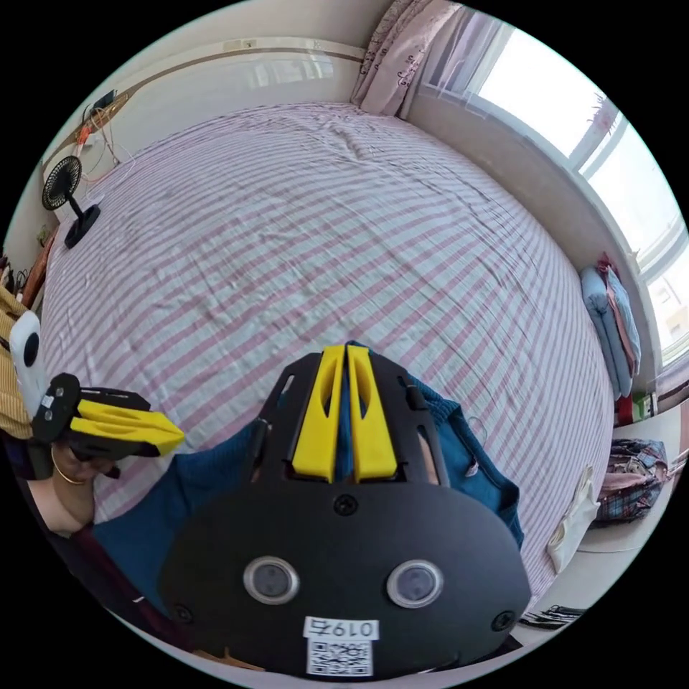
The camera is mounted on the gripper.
Camera distance of the surface at (218, 197)? 41.3 centimetres
Check: the surface at (502, 370) nearer than 18 centimetres to camera? nope
What distance is the surface at (525, 405) from the camera at? 38.3 centimetres
Between the surface at (525, 405) and the surface at (481, 397), how far is it? 17.8 centimetres
